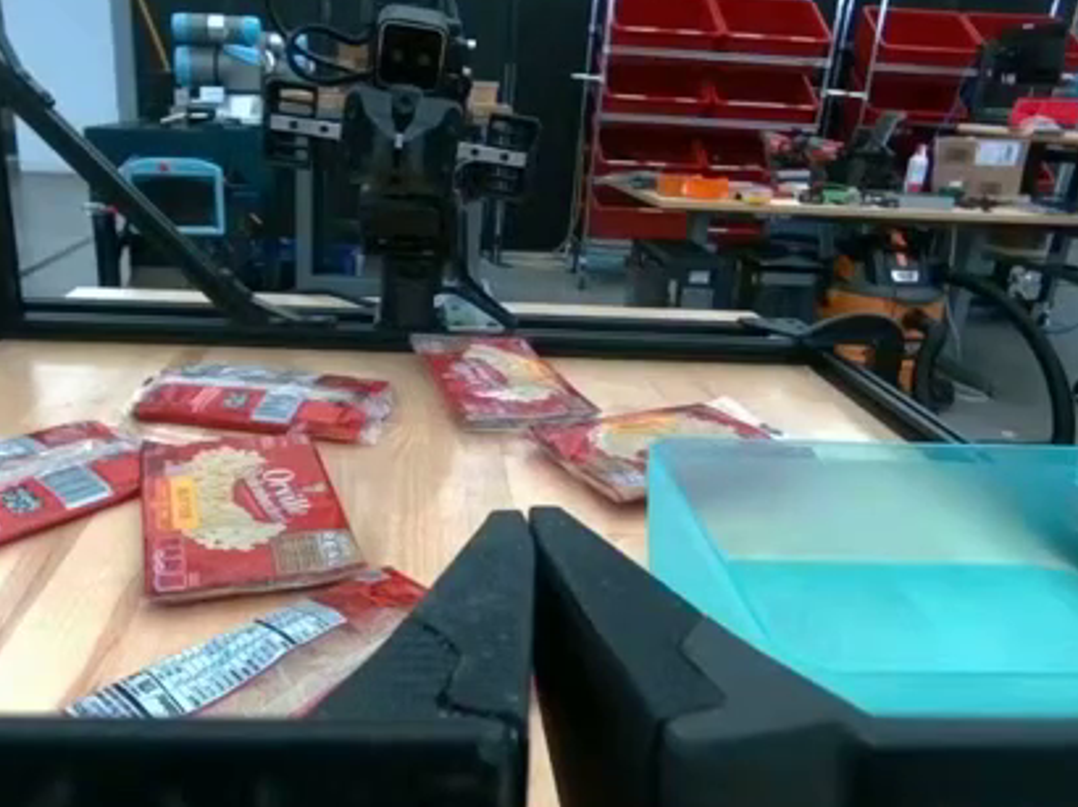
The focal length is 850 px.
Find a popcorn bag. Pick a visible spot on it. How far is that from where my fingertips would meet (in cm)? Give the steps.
Where the fingertips would meet: at (521, 539), depth ≈ 10.9 cm
Popcorn bag: at (243, 519), depth ≈ 43.5 cm
Ahead = object depth - fingertip depth = 43.5 - 10.9 = 32.6 cm
Right of the fingertips ≈ -11.1 cm
Down from the fingertips ≈ 4.5 cm
Total distance = √(ahead² + right² + down²) = √(32.6² + (-11.1)² + 4.5²) = 34.7 cm
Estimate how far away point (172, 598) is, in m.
0.379
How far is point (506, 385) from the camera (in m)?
0.640
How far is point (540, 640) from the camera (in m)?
0.087
